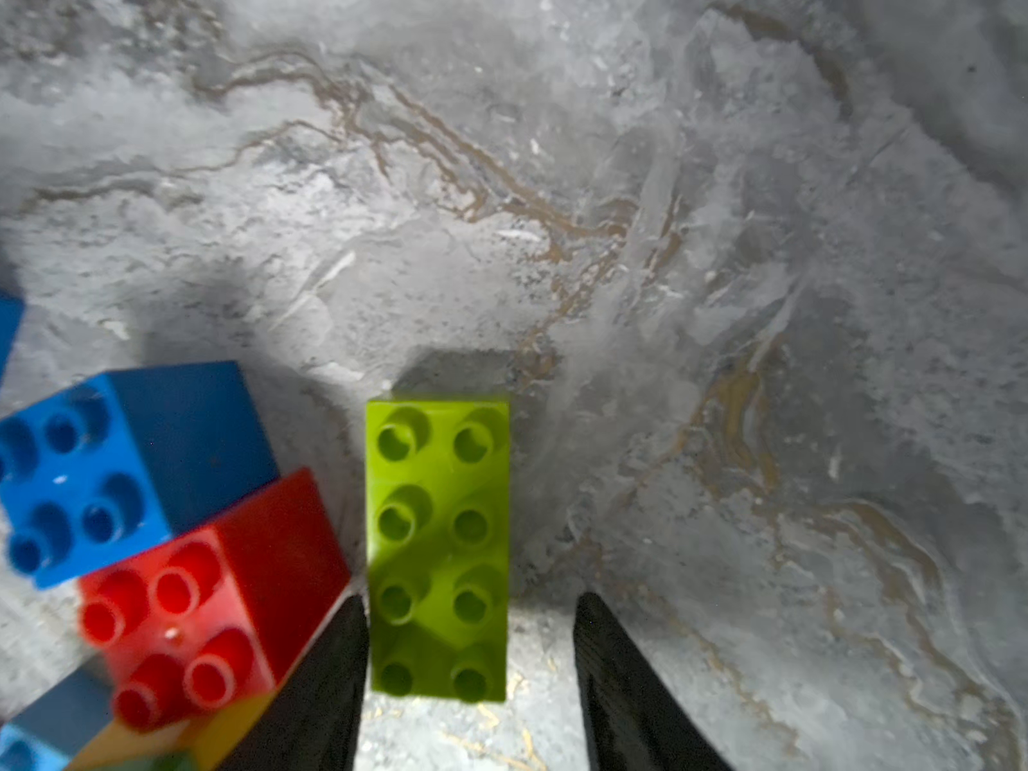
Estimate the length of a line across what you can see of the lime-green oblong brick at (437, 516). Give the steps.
True span ≈ 6.1 cm
Edges: (437, 399), (437, 698)
Apparent span = 698 - 399 = 299 px
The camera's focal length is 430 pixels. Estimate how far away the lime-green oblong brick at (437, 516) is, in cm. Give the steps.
Depth = focal length × true span / apparent span = 430 × 6.1 / 299 = 8.8 cm
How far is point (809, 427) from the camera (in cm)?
10.4
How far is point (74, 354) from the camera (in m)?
0.121
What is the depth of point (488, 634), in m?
0.093
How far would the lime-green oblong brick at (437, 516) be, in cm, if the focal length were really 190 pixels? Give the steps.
Depth = focal length × true span / apparent span = 190 × 6.1 / 299 = 3.9 cm
